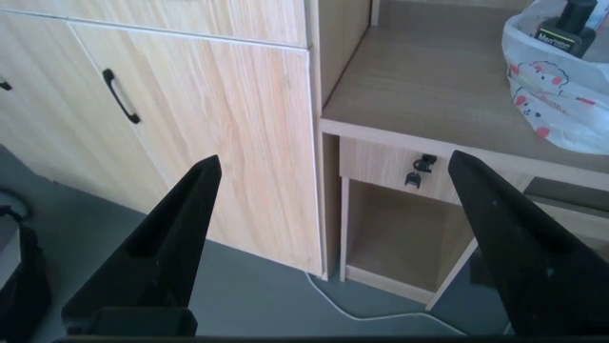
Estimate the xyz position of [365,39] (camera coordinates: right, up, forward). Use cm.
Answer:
(11.7, 27.9, 61.9)

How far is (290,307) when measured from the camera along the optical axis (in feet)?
3.173

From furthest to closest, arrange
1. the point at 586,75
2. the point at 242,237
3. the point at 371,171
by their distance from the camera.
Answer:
the point at 242,237
the point at 371,171
the point at 586,75

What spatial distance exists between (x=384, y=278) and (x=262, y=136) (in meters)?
0.595

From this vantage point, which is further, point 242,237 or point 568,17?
point 242,237

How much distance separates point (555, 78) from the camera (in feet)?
1.346

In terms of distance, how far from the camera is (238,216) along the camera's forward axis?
83.5 cm

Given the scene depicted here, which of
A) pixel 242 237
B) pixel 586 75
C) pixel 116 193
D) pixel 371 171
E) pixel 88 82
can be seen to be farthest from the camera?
pixel 116 193

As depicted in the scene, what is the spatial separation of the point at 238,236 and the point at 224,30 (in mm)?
641

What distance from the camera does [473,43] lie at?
591 millimetres

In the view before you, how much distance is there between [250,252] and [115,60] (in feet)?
2.326

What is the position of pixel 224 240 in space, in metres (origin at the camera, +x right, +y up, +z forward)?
(-0.264, -0.194, 1.000)

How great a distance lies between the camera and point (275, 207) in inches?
28.74

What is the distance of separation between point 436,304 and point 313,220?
0.538 meters

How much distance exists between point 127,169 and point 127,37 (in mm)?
471

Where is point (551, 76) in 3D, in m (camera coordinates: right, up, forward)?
(0.324, 0.137, 0.414)

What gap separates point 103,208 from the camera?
46.52 inches

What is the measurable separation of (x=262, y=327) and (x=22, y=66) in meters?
0.881

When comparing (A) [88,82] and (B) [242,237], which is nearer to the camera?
(A) [88,82]

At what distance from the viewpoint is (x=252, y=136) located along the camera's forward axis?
57.0 centimetres

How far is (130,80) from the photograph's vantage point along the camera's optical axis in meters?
0.572

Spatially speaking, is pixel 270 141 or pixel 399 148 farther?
pixel 270 141

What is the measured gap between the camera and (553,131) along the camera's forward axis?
1.360 feet
